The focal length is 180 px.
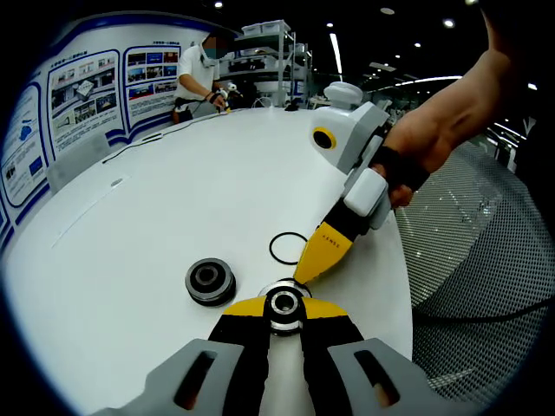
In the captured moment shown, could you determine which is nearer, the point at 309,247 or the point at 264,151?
the point at 309,247

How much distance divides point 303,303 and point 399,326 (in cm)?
9.4

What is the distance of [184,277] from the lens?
0.150 meters

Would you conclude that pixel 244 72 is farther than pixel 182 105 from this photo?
Yes

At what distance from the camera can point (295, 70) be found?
2.563 meters

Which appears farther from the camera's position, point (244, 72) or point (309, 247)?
point (244, 72)

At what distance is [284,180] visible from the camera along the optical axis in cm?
30.2

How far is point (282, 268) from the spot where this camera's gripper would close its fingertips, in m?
0.051

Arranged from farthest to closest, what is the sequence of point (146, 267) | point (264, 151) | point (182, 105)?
1. point (182, 105)
2. point (264, 151)
3. point (146, 267)

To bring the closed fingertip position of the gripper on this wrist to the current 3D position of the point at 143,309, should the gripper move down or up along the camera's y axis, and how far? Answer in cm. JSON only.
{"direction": "down", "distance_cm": 3.0}

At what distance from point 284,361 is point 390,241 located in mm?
175

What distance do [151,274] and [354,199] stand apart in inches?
7.84

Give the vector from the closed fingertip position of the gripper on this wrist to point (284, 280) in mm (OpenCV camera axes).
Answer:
(-2, -2, 31)

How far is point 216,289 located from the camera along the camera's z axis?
0.125 meters

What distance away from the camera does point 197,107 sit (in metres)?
1.210

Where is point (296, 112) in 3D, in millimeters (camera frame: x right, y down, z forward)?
(102, -735, 1194)

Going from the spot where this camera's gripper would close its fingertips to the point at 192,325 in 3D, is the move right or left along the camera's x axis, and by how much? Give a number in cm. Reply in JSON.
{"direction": "left", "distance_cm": 7.5}

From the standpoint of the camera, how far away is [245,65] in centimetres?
183.5

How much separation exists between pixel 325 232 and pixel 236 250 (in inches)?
3.82

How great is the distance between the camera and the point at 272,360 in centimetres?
9.8

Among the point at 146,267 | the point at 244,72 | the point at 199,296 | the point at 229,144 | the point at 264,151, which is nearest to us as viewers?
the point at 199,296

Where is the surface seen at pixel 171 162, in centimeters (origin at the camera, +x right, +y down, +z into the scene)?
(-28.1, -12.8, 39.2)

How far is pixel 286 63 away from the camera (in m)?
2.066

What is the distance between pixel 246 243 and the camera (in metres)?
0.189

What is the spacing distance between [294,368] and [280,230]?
14.4cm

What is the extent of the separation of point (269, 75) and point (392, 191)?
9.073 feet

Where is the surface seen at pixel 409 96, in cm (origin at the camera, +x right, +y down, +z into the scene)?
(397.9, -363.4, 381.6)
